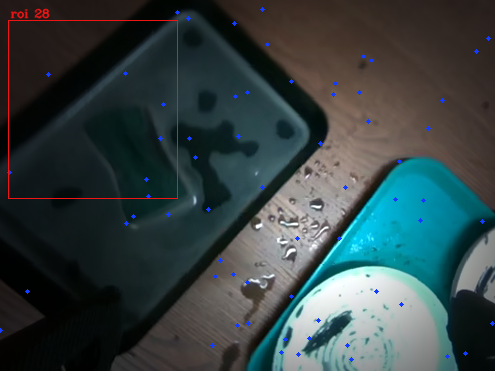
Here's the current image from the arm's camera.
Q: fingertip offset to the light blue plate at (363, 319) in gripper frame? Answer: The fingertips need to go 77 millimeters to the right, 194 millimeters down and 170 millimeters forward.
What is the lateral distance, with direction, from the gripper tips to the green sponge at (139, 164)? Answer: It comes to 130 millimeters to the left.
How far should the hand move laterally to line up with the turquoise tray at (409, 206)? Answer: From here, 131 millimeters to the right.
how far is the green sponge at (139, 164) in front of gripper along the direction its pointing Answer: 204 millimeters ahead.
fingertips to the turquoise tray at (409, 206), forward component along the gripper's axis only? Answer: It's 238 millimeters.
